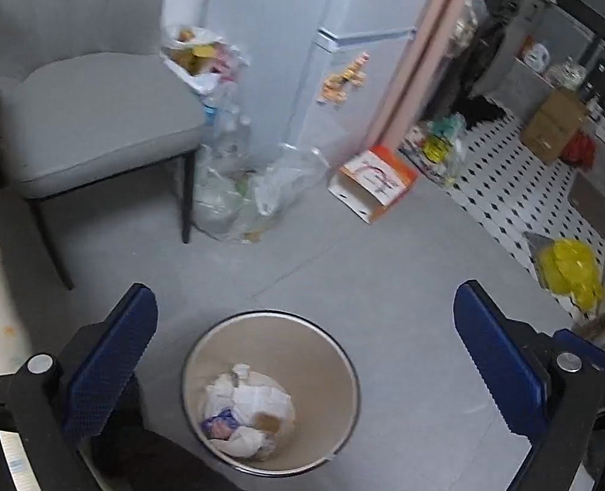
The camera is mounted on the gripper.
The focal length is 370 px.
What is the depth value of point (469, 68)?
Estimated at 148.6 centimeters.
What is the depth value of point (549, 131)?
Estimated at 194.5 centimeters.
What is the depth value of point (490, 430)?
Estimated at 93.7 centimeters.
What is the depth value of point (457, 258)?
Estimated at 131.0 centimeters.
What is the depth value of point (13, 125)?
Estimated at 54.1 centimeters.
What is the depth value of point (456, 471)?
Estimated at 84.3 centimeters.
